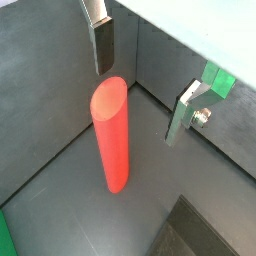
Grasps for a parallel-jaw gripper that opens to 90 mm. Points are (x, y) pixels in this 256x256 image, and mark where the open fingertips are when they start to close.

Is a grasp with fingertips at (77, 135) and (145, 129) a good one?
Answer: Yes

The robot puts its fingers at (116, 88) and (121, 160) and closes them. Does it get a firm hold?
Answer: Yes

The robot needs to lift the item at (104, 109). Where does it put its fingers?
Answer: [[87, 121], [136, 120]]

